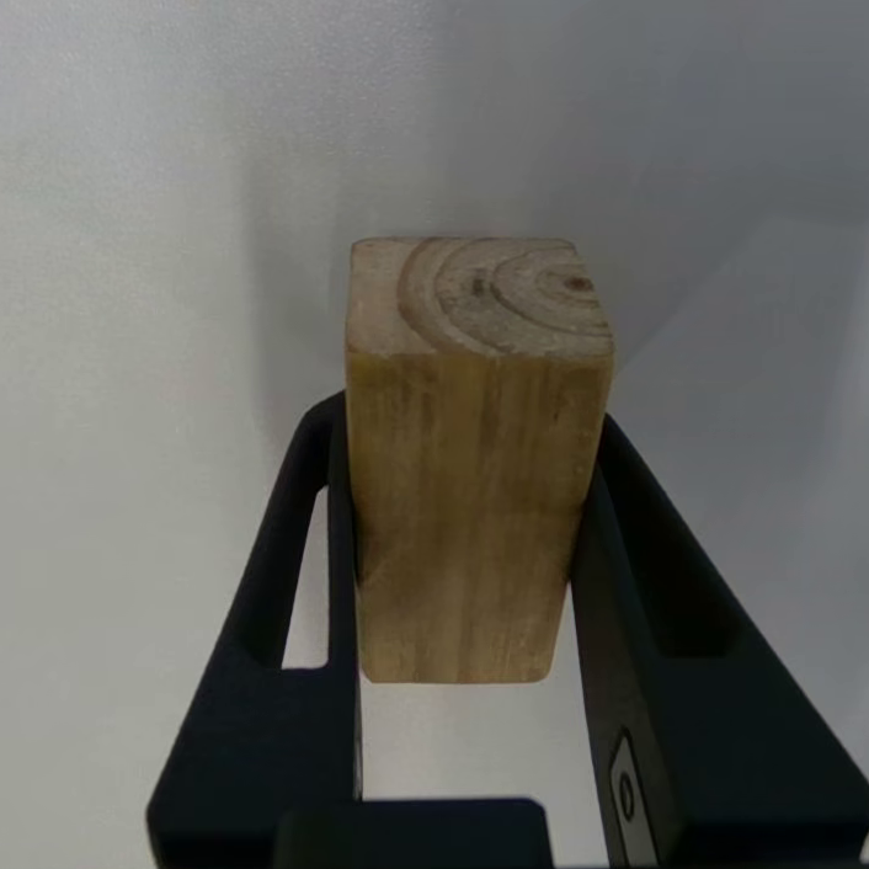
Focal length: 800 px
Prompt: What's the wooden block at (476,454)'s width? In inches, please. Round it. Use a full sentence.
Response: The physical width of the wooden block at (476,454) comes out to 1 inch.

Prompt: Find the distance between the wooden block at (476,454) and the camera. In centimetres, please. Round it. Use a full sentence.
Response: The depth of the wooden block at (476,454) is 9 centimetres.

